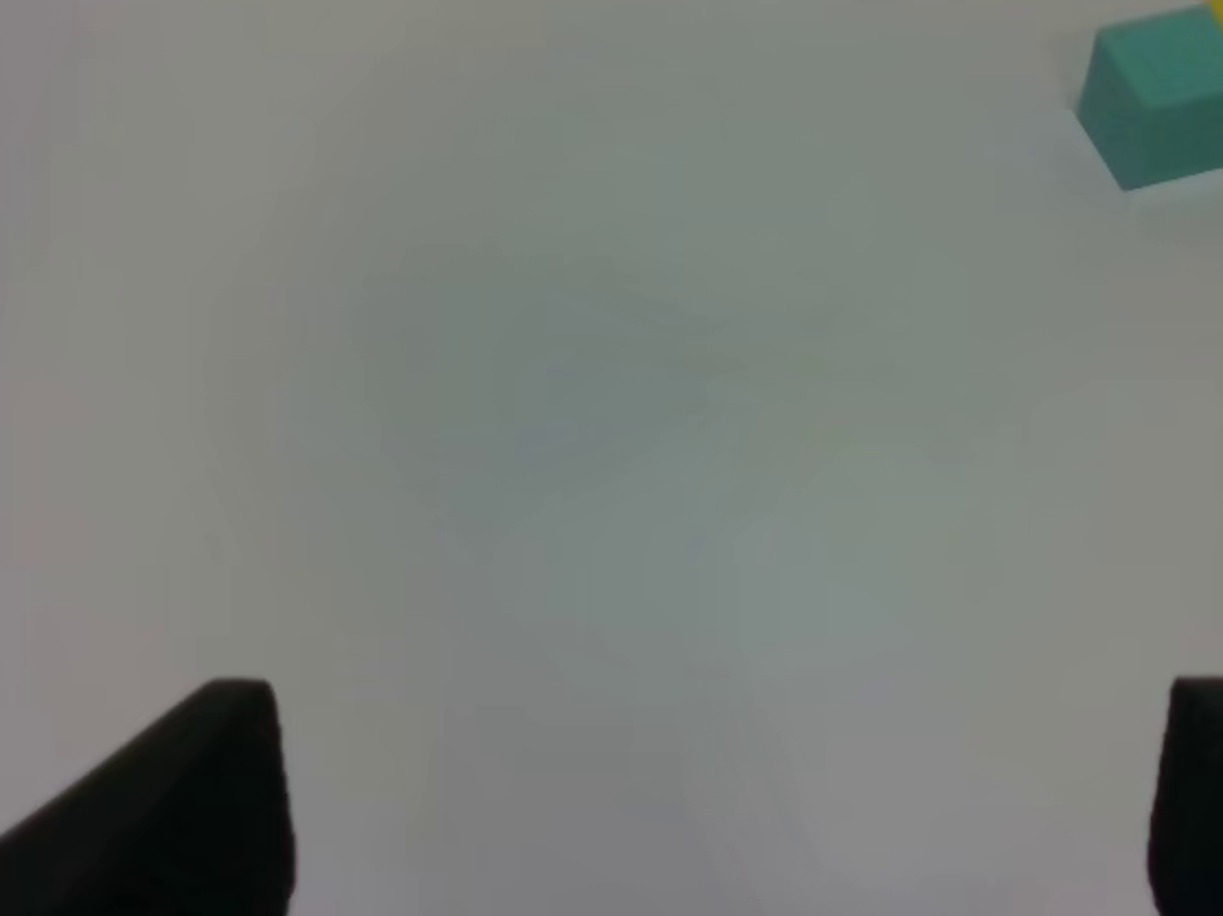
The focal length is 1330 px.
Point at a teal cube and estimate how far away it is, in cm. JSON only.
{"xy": [1171, 93], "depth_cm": 44.3}
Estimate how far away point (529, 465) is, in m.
0.417
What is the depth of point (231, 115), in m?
0.515
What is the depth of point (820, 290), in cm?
44.9
